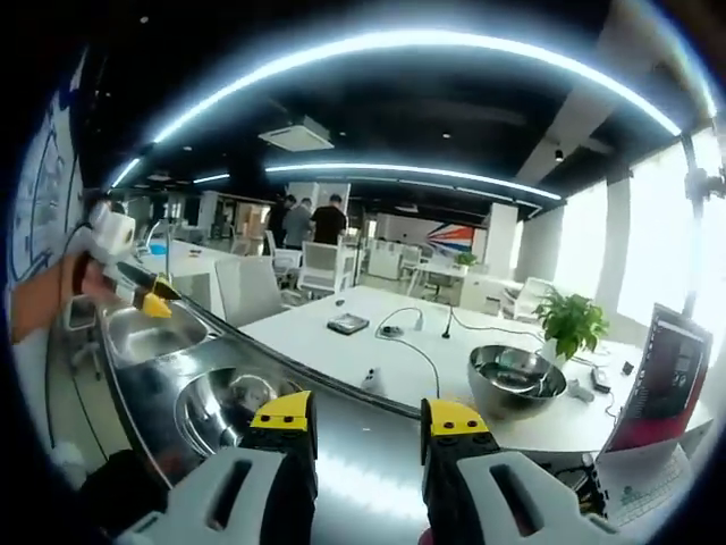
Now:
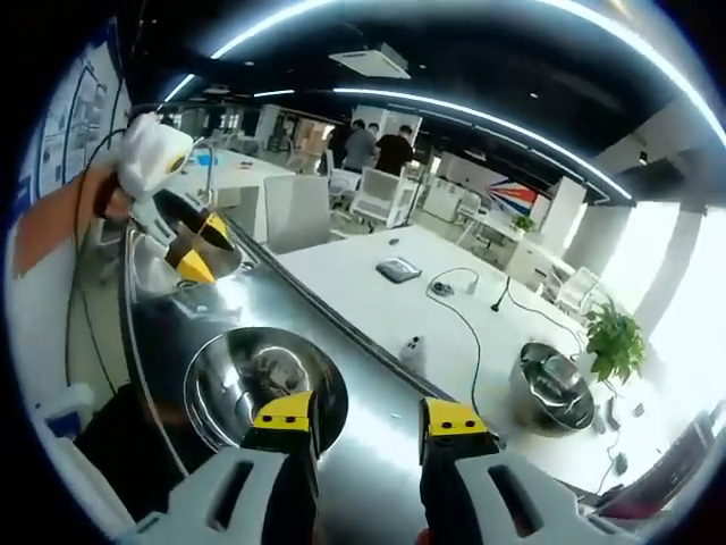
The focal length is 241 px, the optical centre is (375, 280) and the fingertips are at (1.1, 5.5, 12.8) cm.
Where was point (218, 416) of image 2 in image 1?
[207, 437]
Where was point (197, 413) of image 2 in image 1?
[188, 429]
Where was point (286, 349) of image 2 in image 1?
[257, 376]
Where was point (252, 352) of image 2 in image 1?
[228, 382]
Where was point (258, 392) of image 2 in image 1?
[239, 423]
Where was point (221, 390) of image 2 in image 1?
[205, 415]
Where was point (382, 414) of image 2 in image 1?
[353, 430]
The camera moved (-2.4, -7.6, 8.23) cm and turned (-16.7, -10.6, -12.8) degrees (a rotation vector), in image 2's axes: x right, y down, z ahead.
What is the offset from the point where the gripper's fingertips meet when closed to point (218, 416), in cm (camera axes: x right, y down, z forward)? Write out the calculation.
Same point in image 1: (207, 437)
Lens distortion: noticeable, but triangulation still works here
Corrected for the turn = (207, 437) rotated by (16.7, 10.6, 12.8) degrees = (262, 314)
Parallax in y = 314 - 416 = -102 px
Pixels from centre = 314 - 280 = 34 px
Depth = (focal length × move down - pixels from centre × move ahead) / parallax = (241 × (-7.6) - 34 × 8.23) / (-102) = (-1831.6 - 279.82) / (-102) = -2111.42 / (-102) = 20.7 cm
Right of the camera ≈ -18.7 cm
Down from the camera ≈ 16.2 cm
From the fingertips = (right, down, depth) - fingertips = (-18.7, 16.2, 20.7) - (1.1, 5.5, 12.8) = (-19.8, 10.7, 7.9) cm
Would the fingertips close on that exact spot? no
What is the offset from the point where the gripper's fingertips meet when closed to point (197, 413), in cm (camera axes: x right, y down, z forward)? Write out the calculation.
Same point in image 1: (188, 429)
Lens distortion: too large to triangulate
Depth ≈ 17.4 cm
Right of the camera ≈ -18.9 cm
Down from the camera ≈ 14.2 cm
From the fingertips = (right, down, depth) - fingertips = (-18.9, 14.2, 17.4) - (1.1, 5.5, 12.8) = (-20.0, 8.7, 4.6) cm
Would the fingertips close on that exact spot? no
